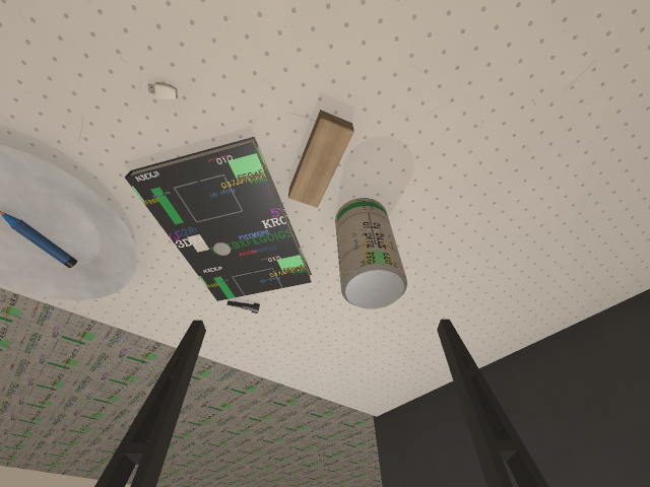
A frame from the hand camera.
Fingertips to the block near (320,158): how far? About 22.2 cm straight-line.
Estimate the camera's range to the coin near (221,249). 41.5 cm or so.
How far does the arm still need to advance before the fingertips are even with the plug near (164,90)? About 23.3 cm along the axis.
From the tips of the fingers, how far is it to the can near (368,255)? Close to 17.0 cm.
